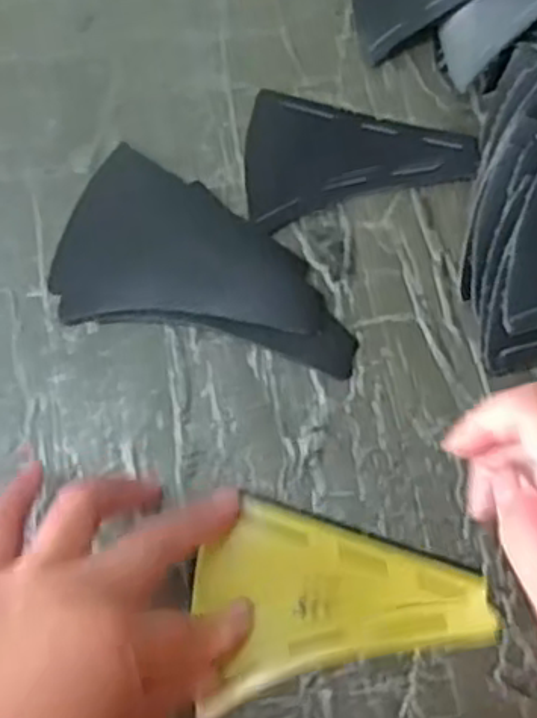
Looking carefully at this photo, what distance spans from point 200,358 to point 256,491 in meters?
0.068

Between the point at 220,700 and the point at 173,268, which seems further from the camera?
the point at 173,268

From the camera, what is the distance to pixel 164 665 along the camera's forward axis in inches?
14.08

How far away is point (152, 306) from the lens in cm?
43.7

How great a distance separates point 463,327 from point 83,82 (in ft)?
0.796

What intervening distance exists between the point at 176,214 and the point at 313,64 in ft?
0.386

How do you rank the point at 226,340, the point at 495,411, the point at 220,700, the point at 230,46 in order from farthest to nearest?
the point at 230,46
the point at 226,340
the point at 220,700
the point at 495,411

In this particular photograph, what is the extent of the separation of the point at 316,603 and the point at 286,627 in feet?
0.051

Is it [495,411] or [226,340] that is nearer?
[495,411]

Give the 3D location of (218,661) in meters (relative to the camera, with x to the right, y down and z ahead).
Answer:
(-0.020, 0.121, 0.387)

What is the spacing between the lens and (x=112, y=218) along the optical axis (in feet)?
1.475

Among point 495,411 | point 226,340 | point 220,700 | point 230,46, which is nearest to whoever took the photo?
point 495,411

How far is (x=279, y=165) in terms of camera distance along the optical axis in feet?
1.485

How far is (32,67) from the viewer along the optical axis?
0.475 meters

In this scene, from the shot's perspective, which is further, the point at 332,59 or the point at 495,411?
the point at 332,59

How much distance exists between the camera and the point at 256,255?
0.443m

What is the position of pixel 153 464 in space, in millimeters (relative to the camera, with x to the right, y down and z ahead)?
(-52, 46, 417)

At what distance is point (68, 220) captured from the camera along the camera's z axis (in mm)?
452

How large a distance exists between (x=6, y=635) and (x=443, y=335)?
22.6 cm

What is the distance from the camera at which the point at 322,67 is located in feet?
1.550

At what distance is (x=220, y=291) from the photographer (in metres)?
0.437

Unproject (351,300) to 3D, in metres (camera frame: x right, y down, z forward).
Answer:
(0.041, -0.029, 0.434)

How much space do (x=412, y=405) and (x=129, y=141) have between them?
20.0 centimetres
